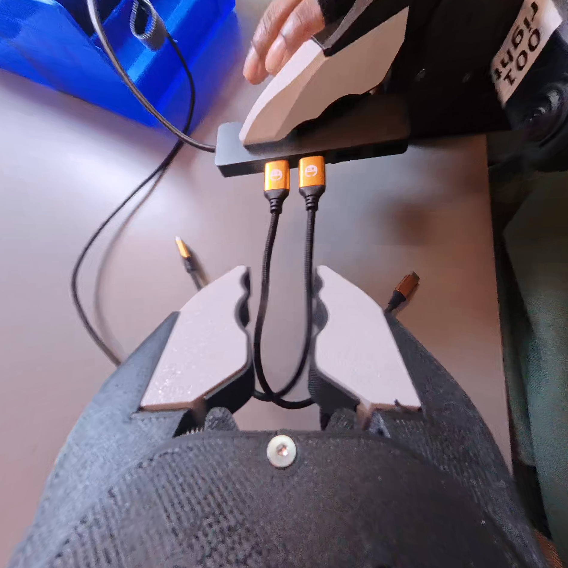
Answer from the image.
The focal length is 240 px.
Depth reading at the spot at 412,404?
~0.063 m
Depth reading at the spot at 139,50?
~0.279 m
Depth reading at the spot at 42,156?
~0.251 m
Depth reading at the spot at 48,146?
~0.254 m
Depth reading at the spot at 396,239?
~0.217 m
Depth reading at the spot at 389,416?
~0.060 m
